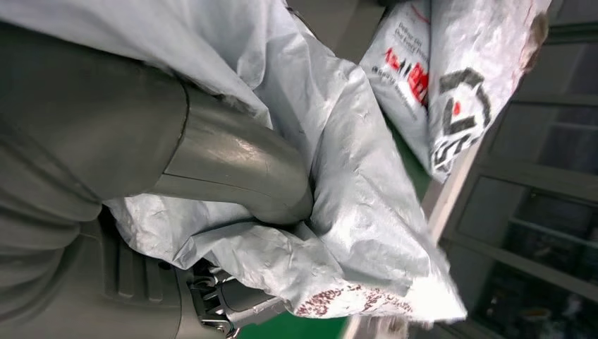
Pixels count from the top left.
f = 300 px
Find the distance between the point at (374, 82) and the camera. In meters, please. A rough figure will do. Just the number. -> 0.41
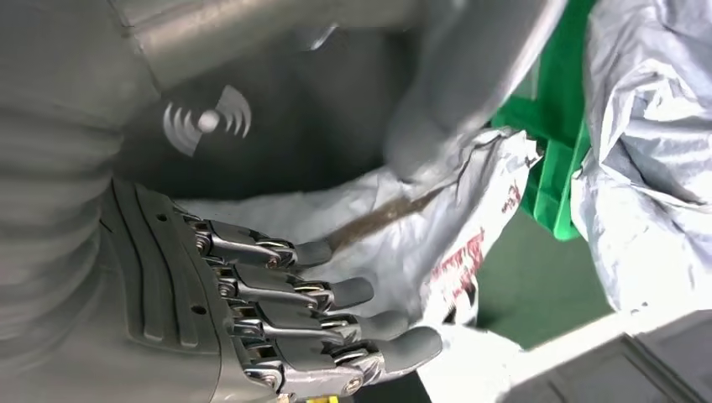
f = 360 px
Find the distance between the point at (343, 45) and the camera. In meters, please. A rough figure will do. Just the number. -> 0.28
